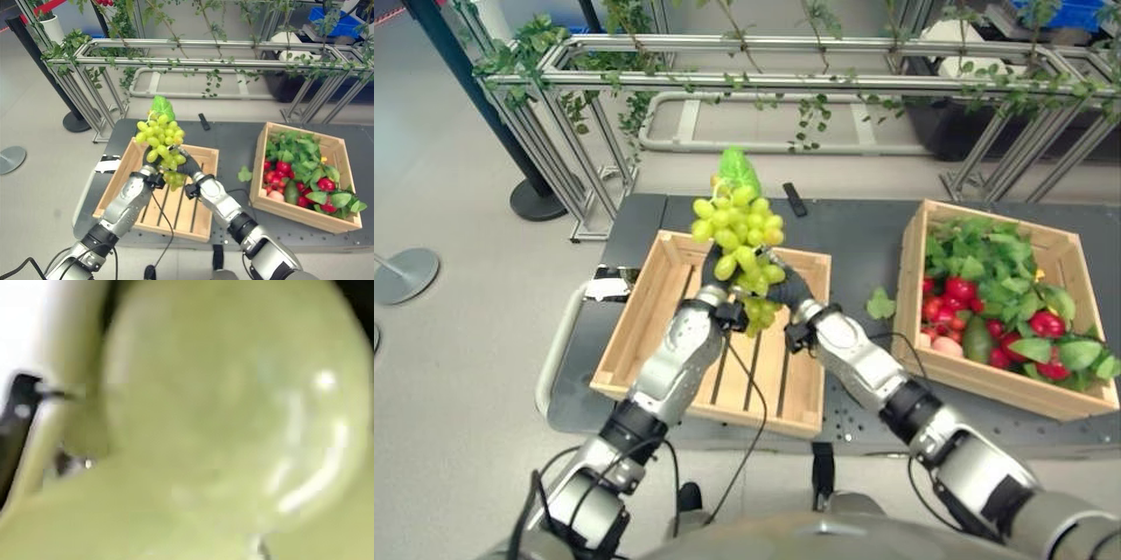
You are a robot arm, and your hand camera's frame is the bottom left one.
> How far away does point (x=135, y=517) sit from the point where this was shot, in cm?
It's 6.0 cm away.
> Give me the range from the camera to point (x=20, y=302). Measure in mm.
It's 70 mm away.
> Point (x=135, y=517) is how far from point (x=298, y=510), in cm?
Close to 2.3 cm.
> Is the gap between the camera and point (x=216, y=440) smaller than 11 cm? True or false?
true
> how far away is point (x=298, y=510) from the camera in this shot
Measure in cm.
Around 5.4 cm.
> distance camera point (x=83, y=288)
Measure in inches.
Point (x=83, y=288) sits about 2.9 in away.
